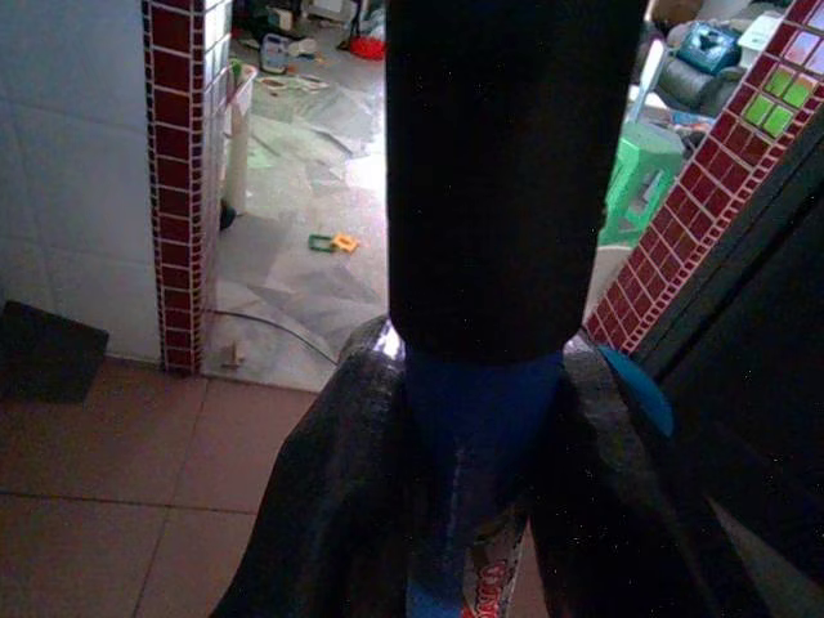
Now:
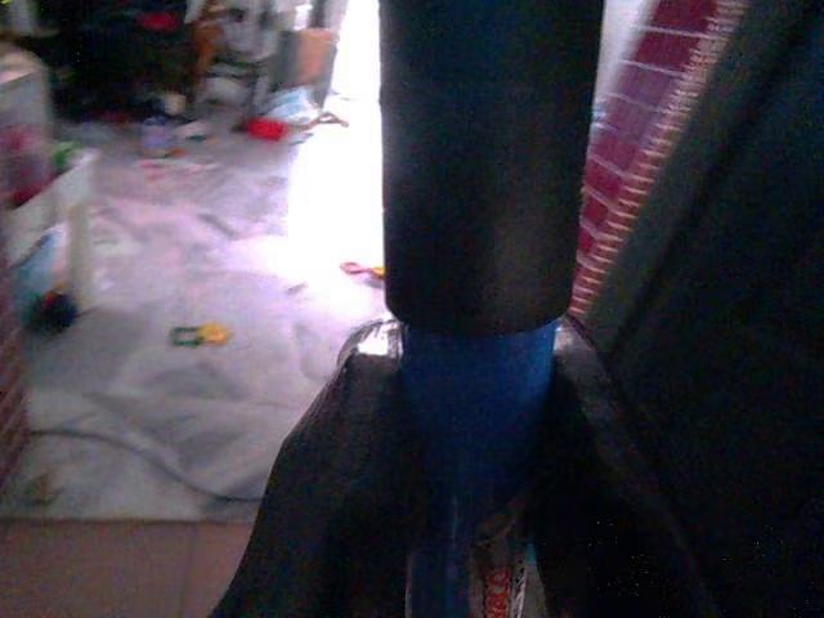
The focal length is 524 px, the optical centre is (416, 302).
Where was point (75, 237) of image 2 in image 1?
[240, 147]
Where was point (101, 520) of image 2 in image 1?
[276, 386]
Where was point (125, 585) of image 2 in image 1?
hidden
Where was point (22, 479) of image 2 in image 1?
[216, 348]
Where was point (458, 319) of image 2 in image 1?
on the gripper
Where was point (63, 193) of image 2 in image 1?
[240, 105]
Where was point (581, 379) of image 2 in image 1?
on the gripper
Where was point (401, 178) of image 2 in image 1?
on the gripper
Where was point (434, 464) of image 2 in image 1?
on the gripper
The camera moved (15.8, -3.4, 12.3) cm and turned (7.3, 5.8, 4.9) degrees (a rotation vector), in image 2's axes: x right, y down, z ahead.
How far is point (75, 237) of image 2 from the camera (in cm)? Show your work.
In image 1: (240, 147)
Lens distortion: small
Corrected for the turn = (240, 147) rotated by (-7.3, -5.8, -4.9) degrees = (174, 230)
Shift in x = 174 - 75 = 99 px
Pixels from centre = 174 - 416 = -242 px
Depth = (focal length * move right - pixels from centre * move ahead) / shift = (524 * 15.8 - (-242) * 12.3) / 99 = (8279.2 - (-2976.6)) / 99 = 11255.8 / 99 = 113.7 cm
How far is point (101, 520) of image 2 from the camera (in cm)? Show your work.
In image 1: (276, 386)
Lens distortion: small
Corrected for the turn = (276, 386) rotated by (-7.3, -5.8, -4.9) degrees = (223, 475)
Shift in x = 223 - 101 = 122 px
Pixels from centre = 223 - 416 = -193 px
Depth = (focal length * move right - pixels from centre * move ahead) / shift = (524 * 15.8 - (-193) * 12.3) / 122 = (8279.2 - (-2373.9)) / 122 = 10653.1 / 122 = 87.3 cm
